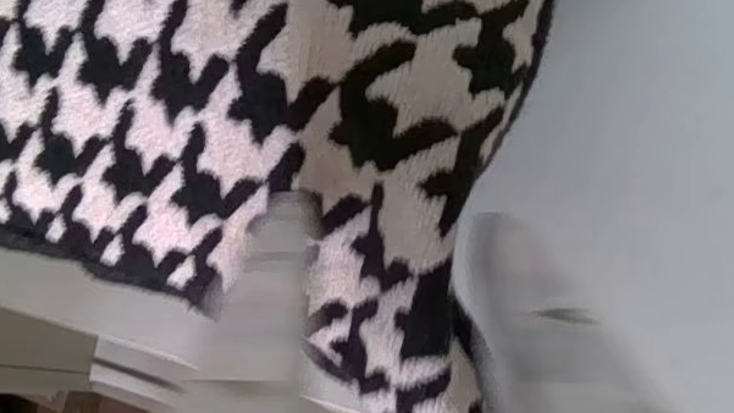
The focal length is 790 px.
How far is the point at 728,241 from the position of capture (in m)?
0.186

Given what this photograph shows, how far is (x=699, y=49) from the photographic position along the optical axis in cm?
19.4

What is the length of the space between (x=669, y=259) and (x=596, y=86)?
47 mm

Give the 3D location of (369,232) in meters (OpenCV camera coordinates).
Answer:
(0.000, 0.005, 0.142)

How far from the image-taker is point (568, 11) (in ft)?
0.683

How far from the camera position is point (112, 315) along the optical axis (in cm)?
25.7

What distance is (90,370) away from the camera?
821 mm

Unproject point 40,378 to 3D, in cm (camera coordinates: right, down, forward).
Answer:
(-32.8, 17.2, 76.1)

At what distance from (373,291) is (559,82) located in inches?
3.68

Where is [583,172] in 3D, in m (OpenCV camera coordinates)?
(0.053, -0.008, 0.202)

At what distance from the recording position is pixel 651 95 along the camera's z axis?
0.647 ft

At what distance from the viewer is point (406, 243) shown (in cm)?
14.0

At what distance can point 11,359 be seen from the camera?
0.721 metres

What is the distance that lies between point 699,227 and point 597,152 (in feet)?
0.099

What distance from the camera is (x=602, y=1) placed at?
8.06 inches
